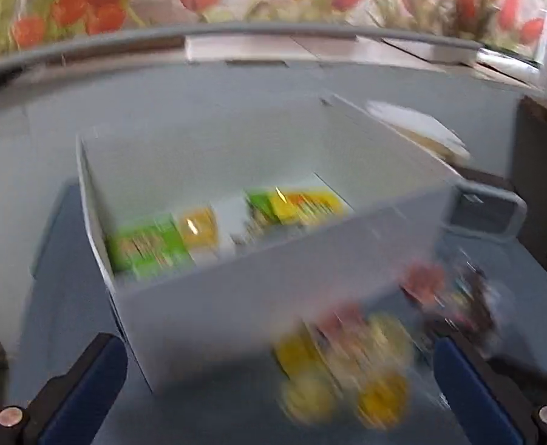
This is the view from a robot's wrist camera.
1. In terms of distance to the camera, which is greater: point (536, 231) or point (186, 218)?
point (536, 231)
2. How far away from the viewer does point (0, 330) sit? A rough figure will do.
roughly 28 inches
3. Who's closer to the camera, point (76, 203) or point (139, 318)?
point (139, 318)
